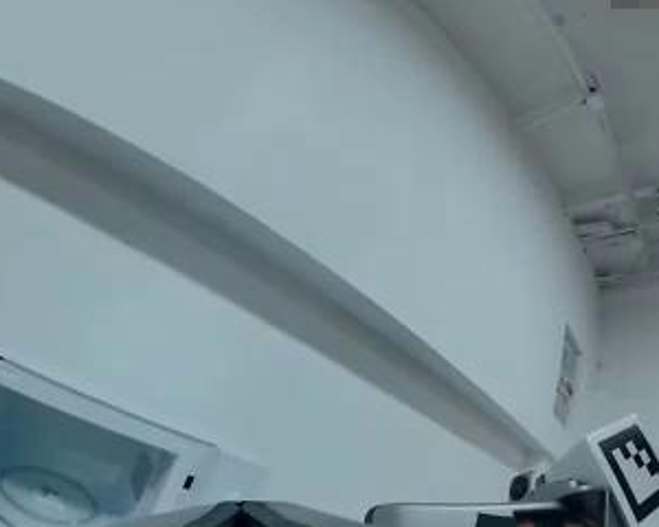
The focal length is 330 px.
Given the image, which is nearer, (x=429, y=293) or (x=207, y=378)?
(x=207, y=378)

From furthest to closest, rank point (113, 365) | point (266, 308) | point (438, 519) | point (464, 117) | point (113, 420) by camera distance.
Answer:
1. point (464, 117)
2. point (266, 308)
3. point (113, 365)
4. point (113, 420)
5. point (438, 519)

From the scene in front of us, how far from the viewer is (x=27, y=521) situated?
9.11 inches

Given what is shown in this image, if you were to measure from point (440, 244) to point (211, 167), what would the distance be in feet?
2.621

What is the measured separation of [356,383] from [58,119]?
43.41 inches

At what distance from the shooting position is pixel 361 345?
108.0cm

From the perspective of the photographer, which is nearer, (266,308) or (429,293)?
(266,308)

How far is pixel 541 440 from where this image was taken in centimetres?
158.2

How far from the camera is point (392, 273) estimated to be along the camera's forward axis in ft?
3.290

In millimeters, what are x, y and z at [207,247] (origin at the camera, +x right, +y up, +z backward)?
(-314, 51, -839)

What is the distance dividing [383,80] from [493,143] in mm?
755

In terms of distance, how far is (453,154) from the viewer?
138.5cm

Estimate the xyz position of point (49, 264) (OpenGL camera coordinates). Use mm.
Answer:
(-627, 29, -592)

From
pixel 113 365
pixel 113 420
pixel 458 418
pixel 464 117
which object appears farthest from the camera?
pixel 464 117

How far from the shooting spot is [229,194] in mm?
738

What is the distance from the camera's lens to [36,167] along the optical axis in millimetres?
618

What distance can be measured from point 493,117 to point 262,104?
4.641ft

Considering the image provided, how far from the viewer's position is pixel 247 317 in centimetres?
86.1

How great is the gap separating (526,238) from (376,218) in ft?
3.632

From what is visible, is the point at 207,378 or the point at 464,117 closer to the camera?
the point at 207,378

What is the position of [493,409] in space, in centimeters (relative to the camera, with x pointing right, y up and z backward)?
(75.4, -60.3, -137.4)

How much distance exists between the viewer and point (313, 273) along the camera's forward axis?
90.8 centimetres

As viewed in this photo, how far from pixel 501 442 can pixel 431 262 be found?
1.160 meters
